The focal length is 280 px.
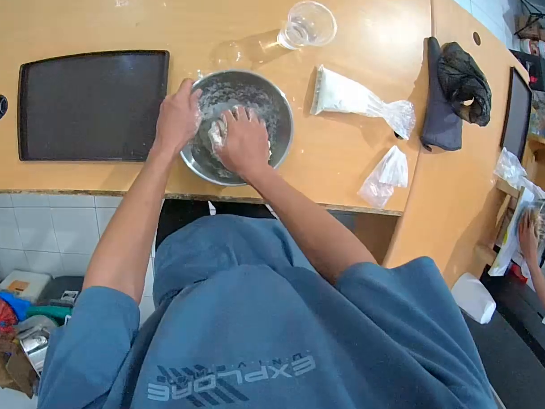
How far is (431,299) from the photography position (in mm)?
257

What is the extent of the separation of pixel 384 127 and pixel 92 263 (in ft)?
2.194

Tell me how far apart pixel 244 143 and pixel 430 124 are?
1.652 ft

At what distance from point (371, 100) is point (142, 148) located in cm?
50.9

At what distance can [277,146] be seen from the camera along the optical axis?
0.558m

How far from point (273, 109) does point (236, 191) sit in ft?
0.654

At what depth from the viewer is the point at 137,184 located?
0.367 m

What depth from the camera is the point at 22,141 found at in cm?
42.3

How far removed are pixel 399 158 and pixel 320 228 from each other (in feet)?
1.345

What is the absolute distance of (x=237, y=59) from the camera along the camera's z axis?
1.695ft

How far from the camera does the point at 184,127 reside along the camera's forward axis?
1.414 ft

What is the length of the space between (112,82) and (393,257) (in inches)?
35.32

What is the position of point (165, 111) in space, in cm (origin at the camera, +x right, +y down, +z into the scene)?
(-17.8, -16.3, 43.0)

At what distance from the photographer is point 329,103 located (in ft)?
1.806

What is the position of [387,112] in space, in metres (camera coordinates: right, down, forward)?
(0.268, -0.210, 0.568)

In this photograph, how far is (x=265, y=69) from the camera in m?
0.536

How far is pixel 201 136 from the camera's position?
1.768 feet

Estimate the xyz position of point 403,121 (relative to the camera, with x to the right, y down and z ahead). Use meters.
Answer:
(0.317, -0.198, 0.582)
